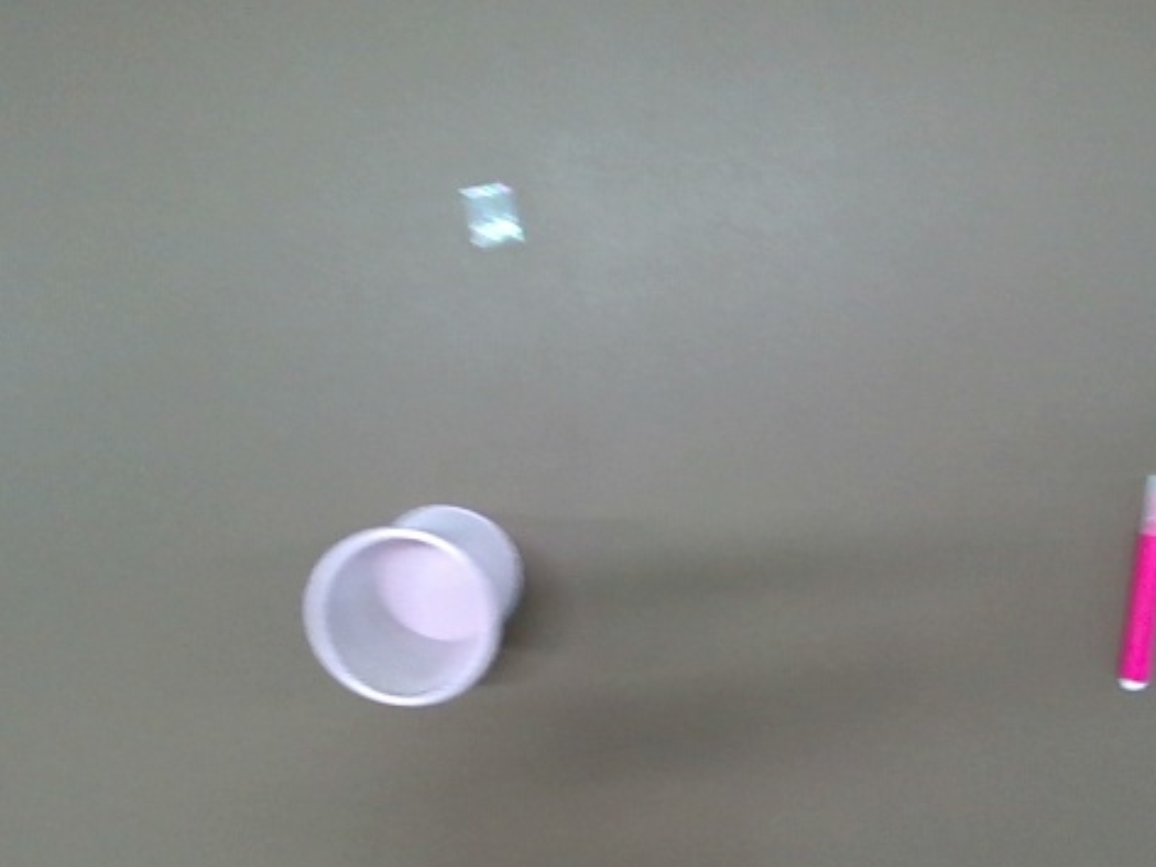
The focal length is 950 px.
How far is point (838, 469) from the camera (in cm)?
55.4
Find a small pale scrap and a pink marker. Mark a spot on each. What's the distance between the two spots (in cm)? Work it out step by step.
Small pale scrap: pixel (488, 202), depth ≈ 51.3 cm
Pink marker: pixel (1152, 554), depth ≈ 56.3 cm
Offset across the image ≈ 42.8 cm
Depth offset = 56.3 - 51.3 = 5.0 cm
Straight-line distance = √(offset across the image² + depth offset²) = √(42.8² + 5.0²) = 43.1 cm
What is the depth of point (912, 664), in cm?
58.3
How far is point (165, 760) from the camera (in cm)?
57.9
